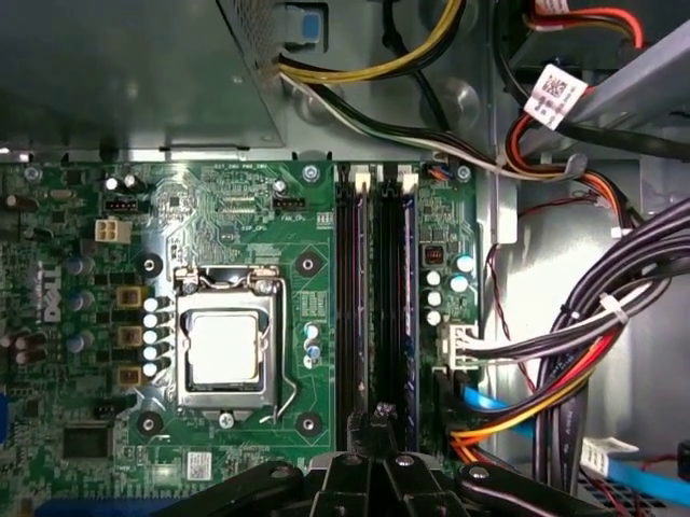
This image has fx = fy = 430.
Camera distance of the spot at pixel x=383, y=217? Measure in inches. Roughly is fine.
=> It's about 8 in away.
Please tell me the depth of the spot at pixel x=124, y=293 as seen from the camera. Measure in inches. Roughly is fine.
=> Around 8 in.
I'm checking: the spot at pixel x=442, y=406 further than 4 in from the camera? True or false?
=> true
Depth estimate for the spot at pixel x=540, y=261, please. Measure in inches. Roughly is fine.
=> Around 9 in.
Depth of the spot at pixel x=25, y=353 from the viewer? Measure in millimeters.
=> The spot at pixel x=25, y=353 sits about 194 mm away.
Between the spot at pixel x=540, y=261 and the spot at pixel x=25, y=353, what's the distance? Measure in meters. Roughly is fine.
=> Somewhere around 0.25 m.
